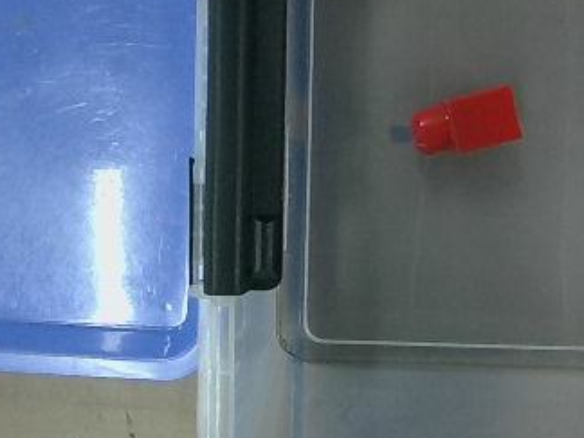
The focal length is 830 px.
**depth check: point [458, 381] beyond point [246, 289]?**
yes

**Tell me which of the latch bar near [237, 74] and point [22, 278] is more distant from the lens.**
point [22, 278]

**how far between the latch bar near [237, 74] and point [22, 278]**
25.5 cm

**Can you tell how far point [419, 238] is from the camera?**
51.5 cm

